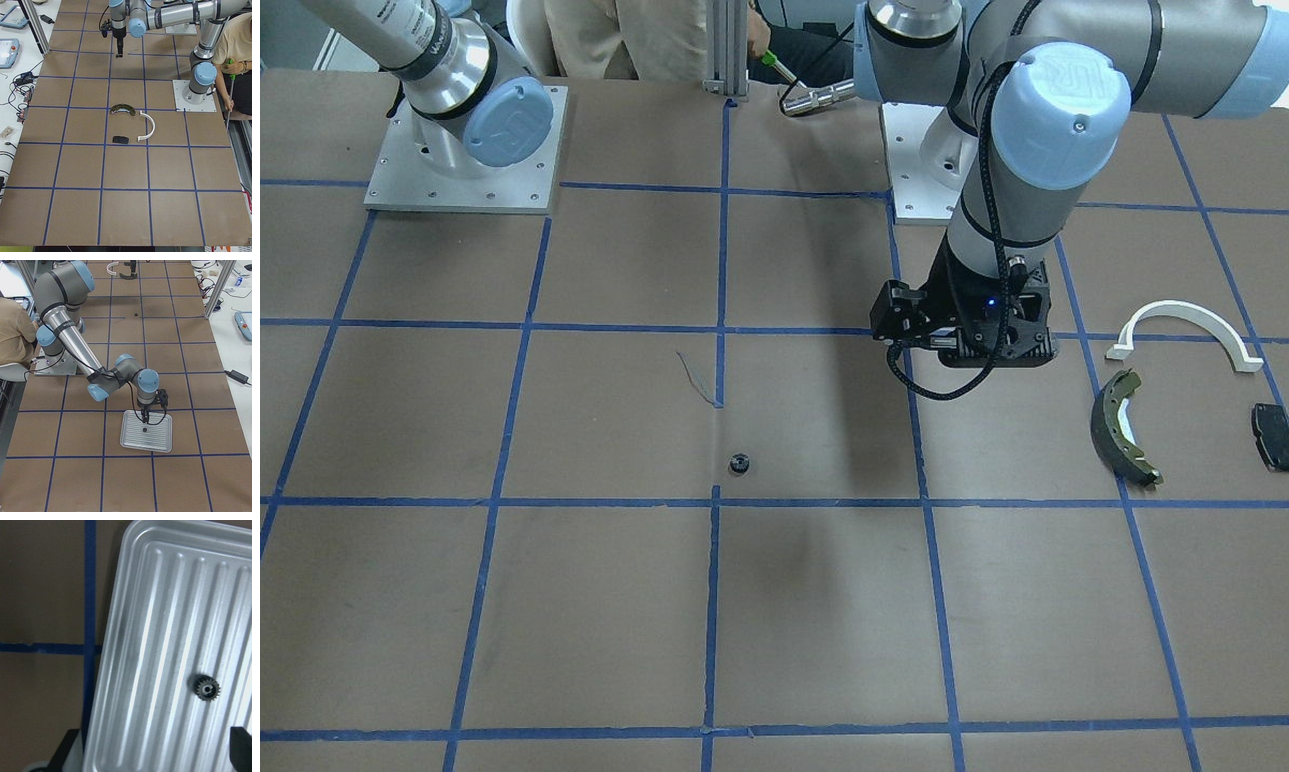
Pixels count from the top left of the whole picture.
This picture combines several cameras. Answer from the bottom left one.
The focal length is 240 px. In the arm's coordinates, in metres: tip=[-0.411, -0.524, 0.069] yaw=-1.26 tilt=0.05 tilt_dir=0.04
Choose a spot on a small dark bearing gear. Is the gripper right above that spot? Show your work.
Small dark bearing gear: at (207, 689)
Spot straight below the gripper: (148, 703)
Gap right in the image: about 0.053 m
Gap up in the image: about 0.014 m
Image right, in the arm's axes = (cos(yaw), sin(yaw)) = (cos(-1.26), sin(-1.26)) = (0.306, -0.952)
Image up, in the arm's axes = (-sin(yaw), cos(yaw)) = (0.952, 0.306)
Move = gap right * image right + gap up * image up = 0.053 * (0.306, -0.952) + 0.014 * (0.952, 0.306) = (0.030, -0.046) m
Target = tip + move = (-0.411, -0.524) + (0.030, -0.046) = (-0.381, -0.570) m
Length of the move = sqrt(0.030^2 + (-0.046)^2) = 0.055 m
Lined up (within 0.02 m)? 0.055 >= 0.02, so no
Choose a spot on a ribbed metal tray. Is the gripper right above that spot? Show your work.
Ribbed metal tray: at (167, 598)
Spot straight below the gripper: (148, 703)
Gap right in the image: about 0.018 m
Gap up in the image: about 0.096 m
Image right, in the arm's axes = (cos(yaw), sin(yaw)) = (cos(-1.26), sin(-1.26)) = (0.306, -0.952)
Image up, in the arm's axes = (-sin(yaw), cos(yaw)) = (0.952, 0.306)
Move = gap right * image right + gap up * image up = 0.018 * (0.306, -0.952) + 0.096 * (0.952, 0.306) = (0.097, 0.012) m
Target = tip + move = (-0.411, -0.524) + (0.097, 0.012) = (-0.314, -0.512) m
Length of the move = sqrt(0.097^2 + 0.012^2) = 0.098 m
Lined up (within 0.02 m)? 0.098 >= 0.02, so no
